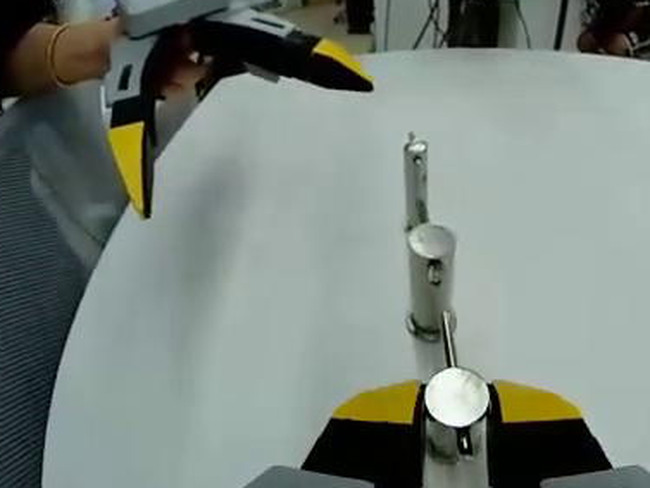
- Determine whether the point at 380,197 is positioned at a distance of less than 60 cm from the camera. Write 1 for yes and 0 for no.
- 1
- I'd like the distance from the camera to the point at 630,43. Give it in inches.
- 51.0 in
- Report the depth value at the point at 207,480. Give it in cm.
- 15.1 cm
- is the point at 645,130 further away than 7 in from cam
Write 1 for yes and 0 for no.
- 1
